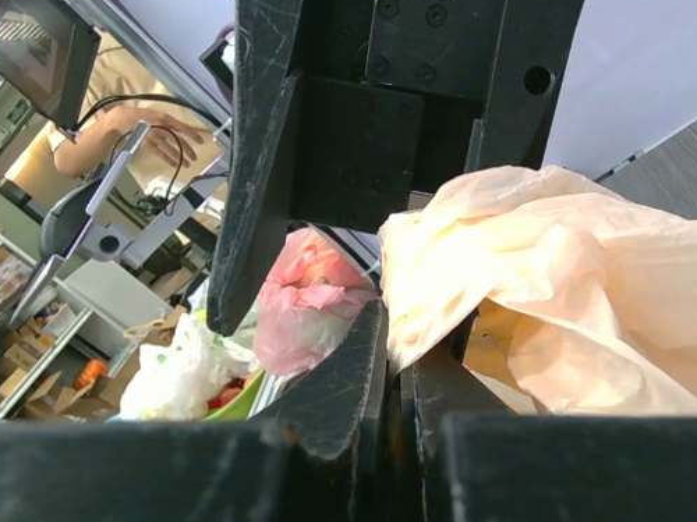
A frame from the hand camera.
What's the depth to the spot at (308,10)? 0.174 metres
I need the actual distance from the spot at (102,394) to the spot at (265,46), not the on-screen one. 2.973 metres
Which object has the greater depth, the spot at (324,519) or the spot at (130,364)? the spot at (130,364)
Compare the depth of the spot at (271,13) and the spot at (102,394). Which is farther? the spot at (102,394)
